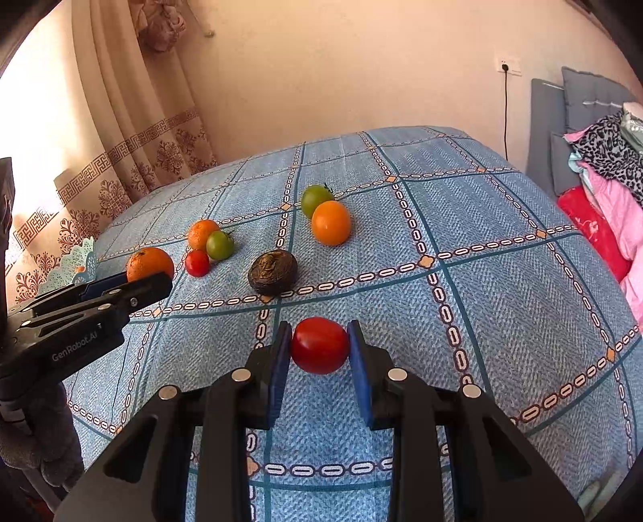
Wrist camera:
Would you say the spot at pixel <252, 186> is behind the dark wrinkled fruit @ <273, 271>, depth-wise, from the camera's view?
Yes.
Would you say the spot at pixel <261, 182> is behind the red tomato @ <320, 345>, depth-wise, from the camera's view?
Yes.
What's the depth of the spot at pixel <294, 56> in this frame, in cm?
75.7cm.
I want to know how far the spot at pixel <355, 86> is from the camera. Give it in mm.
843mm.
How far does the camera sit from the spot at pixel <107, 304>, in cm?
8.2cm.
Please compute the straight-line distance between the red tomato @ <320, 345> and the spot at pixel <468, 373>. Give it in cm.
8.7cm.
